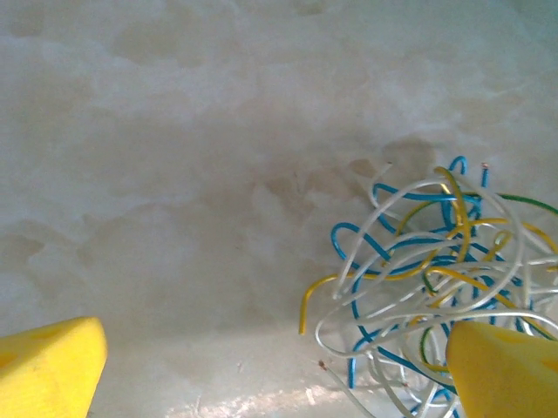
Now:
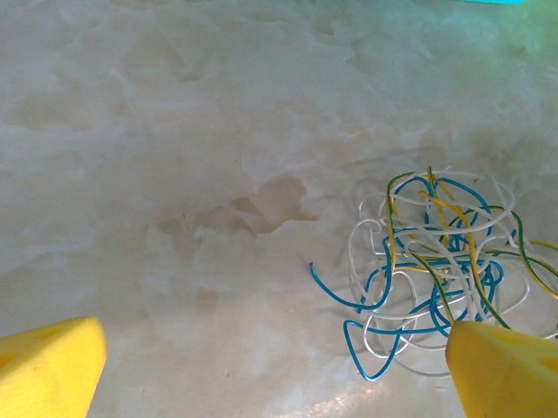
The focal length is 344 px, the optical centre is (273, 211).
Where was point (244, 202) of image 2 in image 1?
[363, 165]
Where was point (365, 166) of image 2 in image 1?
[508, 134]
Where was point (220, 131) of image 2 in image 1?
[341, 78]
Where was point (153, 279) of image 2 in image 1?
[257, 244]
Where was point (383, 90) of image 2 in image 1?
[540, 37]
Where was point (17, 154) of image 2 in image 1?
[119, 90]
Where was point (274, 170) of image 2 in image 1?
[400, 129]
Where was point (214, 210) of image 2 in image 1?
[330, 171]
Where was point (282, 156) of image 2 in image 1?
[410, 113]
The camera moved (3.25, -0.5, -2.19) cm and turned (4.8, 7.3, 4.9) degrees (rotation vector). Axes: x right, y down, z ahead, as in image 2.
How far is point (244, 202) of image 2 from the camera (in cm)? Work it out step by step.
Match in image 1: (363, 165)
Lens distortion: small
Without the rotation = (363, 165) rotated by (-4.8, -7.3, -4.9) degrees = (314, 189)
Shift in x = 314 - 244 = 70 px
Pixels from centre = 314 - 273 = 41 px
Depth = (focal length × move right - pixels from centre × move ahead) / shift = (344 × 3.25 - 41 × (-2.19)) / 70 = (1118 - (-89.79)) / 70 = 1207.79 / 70 = 17.3 cm
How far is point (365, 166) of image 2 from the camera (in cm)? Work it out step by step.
Match in image 1: (508, 134)
Lens distortion: small
Without the rotation = (508, 134) rotated by (-4.8, -7.3, -4.9) degrees = (440, 152)
Shift in x = 440 - 365 = 75 px
Pixels from centre = 440 - 273 = 167 px
Depth = (focal length × move right - pixels from centre × move ahead) / shift = (344 × 3.25 - 167 × (-2.19)) / 75 = (1118 - (-365.73)) / 75 = 1483.73 / 75 = 19.8 cm
